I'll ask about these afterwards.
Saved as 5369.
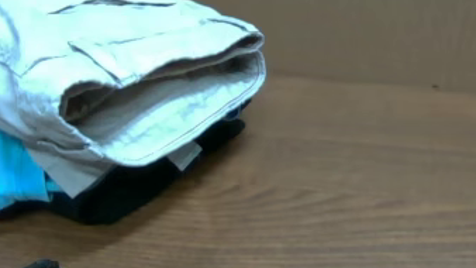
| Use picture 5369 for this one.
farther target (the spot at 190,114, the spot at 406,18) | the spot at 406,18 |
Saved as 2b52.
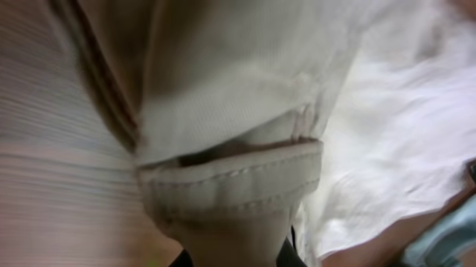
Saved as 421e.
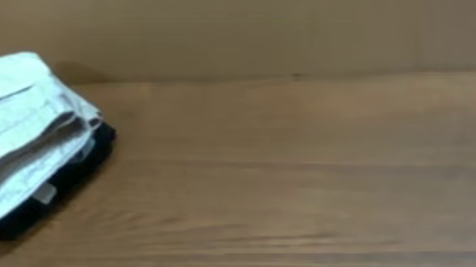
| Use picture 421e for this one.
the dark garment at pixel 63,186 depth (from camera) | 75.7 cm |
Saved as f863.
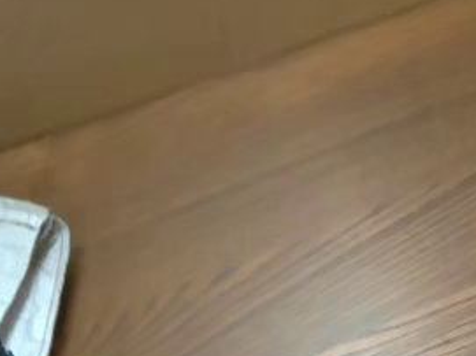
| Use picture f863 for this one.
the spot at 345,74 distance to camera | 73.3 cm |
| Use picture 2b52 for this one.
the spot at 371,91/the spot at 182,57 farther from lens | the spot at 371,91 |
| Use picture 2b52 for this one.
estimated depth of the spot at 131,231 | 21.8 cm |
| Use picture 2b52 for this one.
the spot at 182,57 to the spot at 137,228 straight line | 16.6 cm |
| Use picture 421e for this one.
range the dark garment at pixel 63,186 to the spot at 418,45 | 49.9 cm |
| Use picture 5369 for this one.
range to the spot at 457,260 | 33.1 cm |
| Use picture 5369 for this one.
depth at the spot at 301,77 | 62.1 cm |
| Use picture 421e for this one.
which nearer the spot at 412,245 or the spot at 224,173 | the spot at 412,245 |
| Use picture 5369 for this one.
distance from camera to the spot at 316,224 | 36.7 cm |
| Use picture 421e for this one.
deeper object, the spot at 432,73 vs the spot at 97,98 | the spot at 97,98 |
